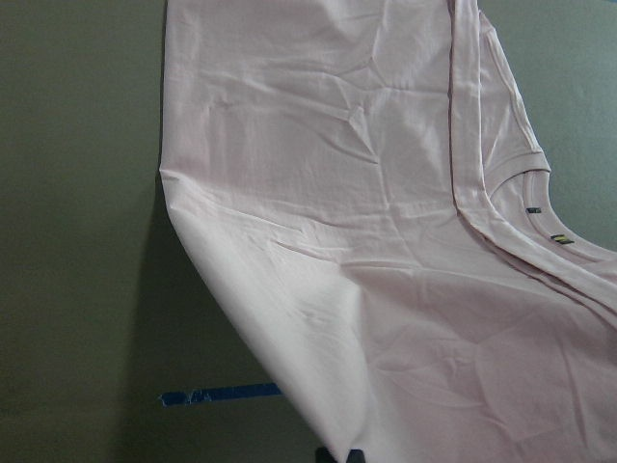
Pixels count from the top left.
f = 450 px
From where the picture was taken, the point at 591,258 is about 40.9 cm away.
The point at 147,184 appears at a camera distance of 35.9 cm.
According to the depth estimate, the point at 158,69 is 36.3 cm from the camera.
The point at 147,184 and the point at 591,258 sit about 39.6 cm from each other.
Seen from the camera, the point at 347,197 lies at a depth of 40.2 cm.
